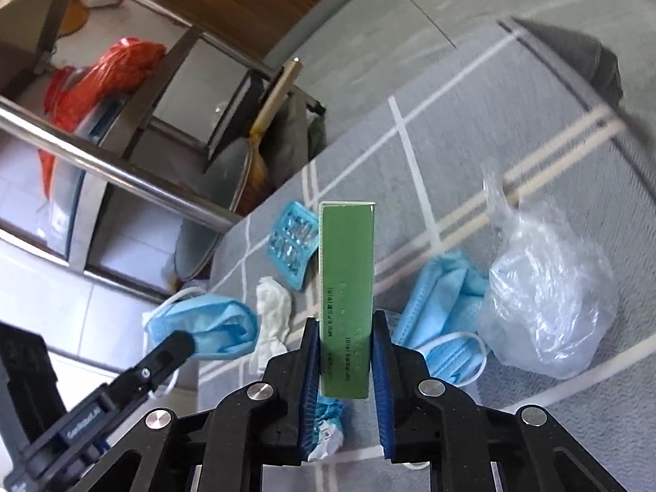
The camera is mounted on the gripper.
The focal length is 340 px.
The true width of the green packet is 17 millimeters.
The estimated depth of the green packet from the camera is 103 millimeters.
